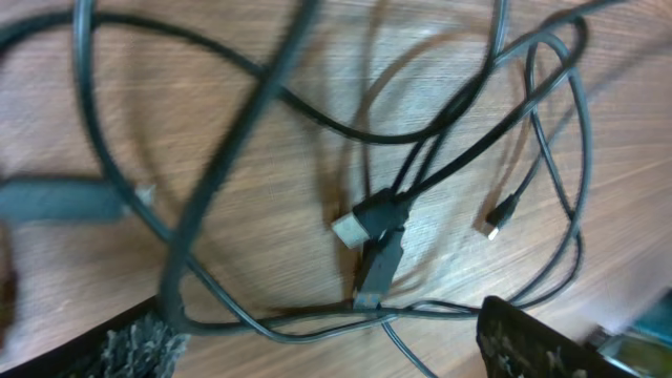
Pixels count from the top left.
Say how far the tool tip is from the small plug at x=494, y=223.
Straight-line range from the fingertips to the small plug at x=494, y=223: 5.5 inches.
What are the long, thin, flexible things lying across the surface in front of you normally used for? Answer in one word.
Connecting
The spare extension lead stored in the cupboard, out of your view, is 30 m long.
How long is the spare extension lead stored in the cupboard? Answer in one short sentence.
The spare extension lead is 30 m long.
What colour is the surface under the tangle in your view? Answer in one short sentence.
The surface is brown.
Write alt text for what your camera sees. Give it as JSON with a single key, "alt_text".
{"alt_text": "Close-up of dark cables with connectors tangled on a brown wood-grain surface, with dark gripper tips at the bottom edge."}
